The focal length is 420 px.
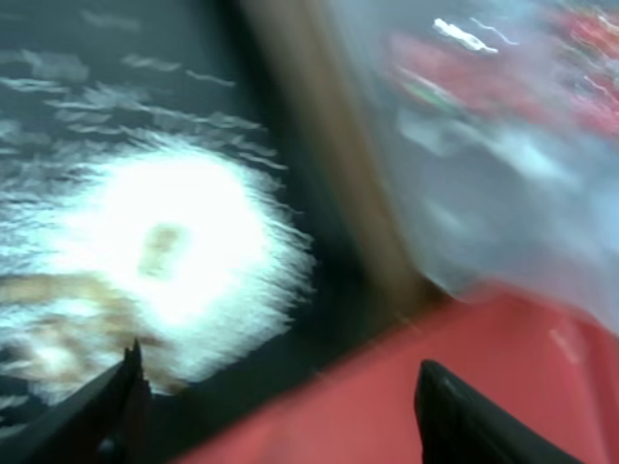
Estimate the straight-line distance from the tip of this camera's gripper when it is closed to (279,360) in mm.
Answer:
119

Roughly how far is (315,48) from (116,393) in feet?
0.57

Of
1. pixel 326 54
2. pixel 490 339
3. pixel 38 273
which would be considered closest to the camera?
pixel 38 273

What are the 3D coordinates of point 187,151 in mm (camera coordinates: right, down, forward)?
(-54, -36, 183)

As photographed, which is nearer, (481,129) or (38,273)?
(38,273)

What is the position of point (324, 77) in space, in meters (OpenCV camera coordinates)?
(0.007, -0.074, 0.203)

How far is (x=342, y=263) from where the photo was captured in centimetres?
21.7

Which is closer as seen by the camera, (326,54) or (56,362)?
(56,362)

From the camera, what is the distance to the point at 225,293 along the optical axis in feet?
0.63

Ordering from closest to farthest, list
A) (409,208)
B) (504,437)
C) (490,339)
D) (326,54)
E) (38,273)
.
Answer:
(504,437) < (38,273) < (326,54) < (409,208) < (490,339)

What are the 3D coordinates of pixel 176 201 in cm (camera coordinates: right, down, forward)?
(-5.9, -1.3, 18.1)

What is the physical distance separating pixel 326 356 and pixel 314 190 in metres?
0.09

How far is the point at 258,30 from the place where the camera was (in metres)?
0.19

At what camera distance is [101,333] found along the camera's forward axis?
0.581ft

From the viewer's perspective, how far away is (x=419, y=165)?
223 millimetres

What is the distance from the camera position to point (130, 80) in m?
0.17

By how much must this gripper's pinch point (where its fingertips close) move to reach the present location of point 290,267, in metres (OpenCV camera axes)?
(-0.002, -0.017, 0.110)

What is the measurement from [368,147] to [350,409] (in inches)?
5.52

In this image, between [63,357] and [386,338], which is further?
[386,338]

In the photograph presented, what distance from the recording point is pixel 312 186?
0.21 metres

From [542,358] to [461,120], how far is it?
6.38 inches

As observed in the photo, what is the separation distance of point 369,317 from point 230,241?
0.287ft

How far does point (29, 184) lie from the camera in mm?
163

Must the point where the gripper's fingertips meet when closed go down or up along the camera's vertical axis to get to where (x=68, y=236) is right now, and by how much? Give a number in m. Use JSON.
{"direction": "up", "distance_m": 0.032}

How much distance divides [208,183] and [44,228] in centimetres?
7.1

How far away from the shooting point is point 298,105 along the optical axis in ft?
0.65

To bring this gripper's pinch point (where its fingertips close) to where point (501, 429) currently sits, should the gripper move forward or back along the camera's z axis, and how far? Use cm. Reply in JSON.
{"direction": "back", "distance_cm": 3.0}
